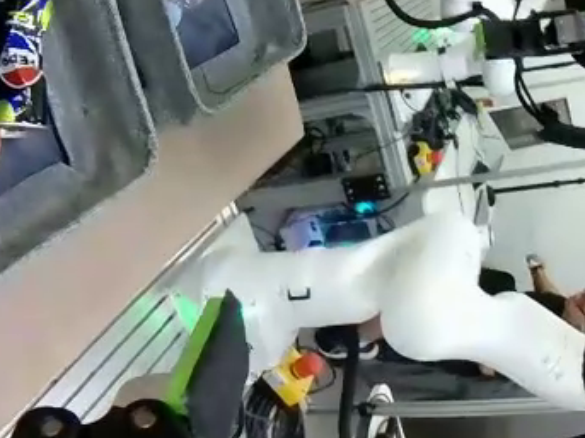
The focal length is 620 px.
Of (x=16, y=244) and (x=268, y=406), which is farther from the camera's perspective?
(x=268, y=406)

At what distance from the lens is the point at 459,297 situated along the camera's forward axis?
718mm

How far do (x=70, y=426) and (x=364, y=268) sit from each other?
73.5cm

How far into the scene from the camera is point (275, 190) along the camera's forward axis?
212.0 cm

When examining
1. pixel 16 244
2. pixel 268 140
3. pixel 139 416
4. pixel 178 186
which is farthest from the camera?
pixel 268 140

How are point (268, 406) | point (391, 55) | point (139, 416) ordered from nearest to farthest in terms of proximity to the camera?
point (139, 416) < point (268, 406) < point (391, 55)

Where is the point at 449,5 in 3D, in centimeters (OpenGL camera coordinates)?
(40.0, 55.2, -150.8)

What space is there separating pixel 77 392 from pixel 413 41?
74.88 inches

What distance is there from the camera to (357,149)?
2.061 m

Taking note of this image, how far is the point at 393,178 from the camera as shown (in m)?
1.972

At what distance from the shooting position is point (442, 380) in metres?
2.607

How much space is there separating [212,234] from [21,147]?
499mm

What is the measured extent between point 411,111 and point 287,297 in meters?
1.298

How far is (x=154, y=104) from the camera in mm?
597

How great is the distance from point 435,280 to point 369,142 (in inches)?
57.22

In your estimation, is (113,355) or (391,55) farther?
(391,55)

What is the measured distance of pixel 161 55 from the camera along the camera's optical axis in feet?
1.846

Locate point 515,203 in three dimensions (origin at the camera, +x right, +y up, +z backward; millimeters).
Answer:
(1341, 81, -3583)

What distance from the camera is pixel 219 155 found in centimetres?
75.6

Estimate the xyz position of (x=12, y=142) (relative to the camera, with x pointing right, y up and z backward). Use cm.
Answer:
(-23.1, 5.7, -47.3)

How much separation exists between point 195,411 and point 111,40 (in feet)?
1.436

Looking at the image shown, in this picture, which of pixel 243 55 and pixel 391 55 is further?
pixel 391 55

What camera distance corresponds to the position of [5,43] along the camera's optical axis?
426 millimetres
